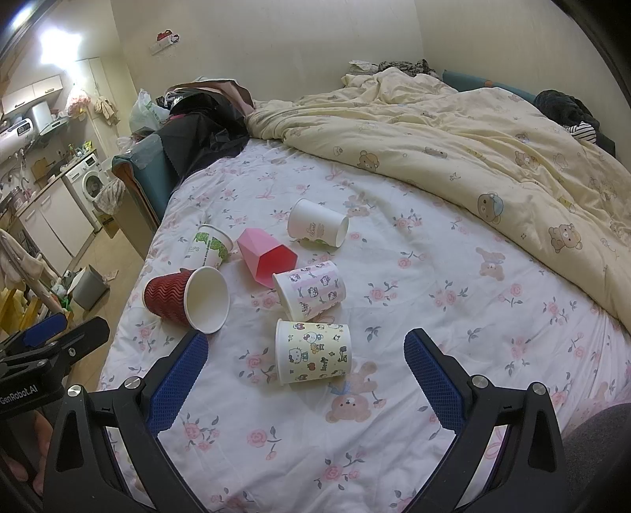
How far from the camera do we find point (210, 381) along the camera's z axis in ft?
0.834

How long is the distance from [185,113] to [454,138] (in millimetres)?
1152

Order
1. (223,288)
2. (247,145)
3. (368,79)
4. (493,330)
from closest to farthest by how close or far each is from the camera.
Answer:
(493,330)
(223,288)
(247,145)
(368,79)

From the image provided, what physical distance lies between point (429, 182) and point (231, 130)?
103.2 centimetres

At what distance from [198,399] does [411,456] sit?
0.786 feet

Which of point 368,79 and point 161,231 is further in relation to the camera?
point 368,79

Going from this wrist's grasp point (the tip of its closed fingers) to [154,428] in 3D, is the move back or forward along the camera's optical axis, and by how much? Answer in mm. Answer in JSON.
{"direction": "back", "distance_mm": 74}

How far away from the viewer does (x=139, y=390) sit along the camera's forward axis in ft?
0.198

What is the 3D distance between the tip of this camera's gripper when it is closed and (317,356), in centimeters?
9.7

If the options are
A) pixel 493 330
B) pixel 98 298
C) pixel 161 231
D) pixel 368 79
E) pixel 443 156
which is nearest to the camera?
pixel 493 330

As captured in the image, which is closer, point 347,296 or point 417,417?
point 417,417

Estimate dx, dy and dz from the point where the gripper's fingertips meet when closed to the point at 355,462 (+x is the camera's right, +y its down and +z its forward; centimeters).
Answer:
(4.5, 14.9, 3.6)

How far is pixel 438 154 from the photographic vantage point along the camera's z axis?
0.417m

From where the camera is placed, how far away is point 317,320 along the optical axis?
293 mm

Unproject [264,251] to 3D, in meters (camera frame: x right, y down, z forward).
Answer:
(-0.054, -0.013, 0.316)

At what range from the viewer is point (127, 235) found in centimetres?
87.6

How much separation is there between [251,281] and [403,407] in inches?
10.71

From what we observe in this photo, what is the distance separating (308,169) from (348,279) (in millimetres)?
379

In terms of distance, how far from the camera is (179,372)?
0.264ft

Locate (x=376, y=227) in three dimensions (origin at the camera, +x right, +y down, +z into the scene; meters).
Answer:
(0.122, -0.061, 0.405)

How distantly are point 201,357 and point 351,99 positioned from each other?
1.286 meters

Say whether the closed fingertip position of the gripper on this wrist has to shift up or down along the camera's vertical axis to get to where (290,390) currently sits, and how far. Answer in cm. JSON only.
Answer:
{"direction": "down", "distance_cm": 10.3}

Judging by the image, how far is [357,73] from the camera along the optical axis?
117.6 centimetres

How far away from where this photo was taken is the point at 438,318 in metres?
0.261

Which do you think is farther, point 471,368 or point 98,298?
point 98,298

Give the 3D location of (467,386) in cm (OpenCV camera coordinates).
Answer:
(5.5, 4.2, 6.1)

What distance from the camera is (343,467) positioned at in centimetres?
16.3
